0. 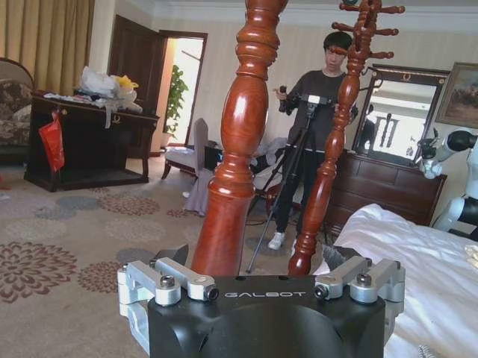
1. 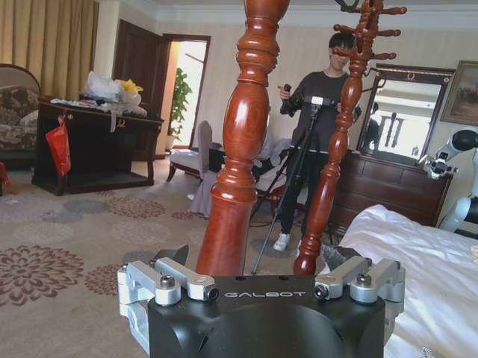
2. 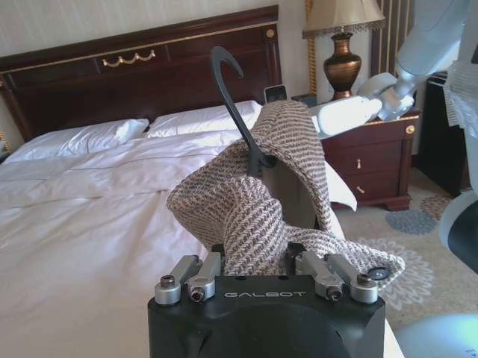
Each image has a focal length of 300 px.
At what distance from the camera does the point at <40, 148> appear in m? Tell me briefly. Estimated at 1.79 metres.
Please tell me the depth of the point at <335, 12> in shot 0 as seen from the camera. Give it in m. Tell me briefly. Maybe 3.49 metres.
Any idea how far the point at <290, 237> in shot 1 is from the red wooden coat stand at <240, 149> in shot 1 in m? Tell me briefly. 2.38 metres
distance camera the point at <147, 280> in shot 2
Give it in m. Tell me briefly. 0.68 metres, roughly.
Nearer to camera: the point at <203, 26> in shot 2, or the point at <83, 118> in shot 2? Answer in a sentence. The point at <203, 26> in shot 2 is closer to the camera.
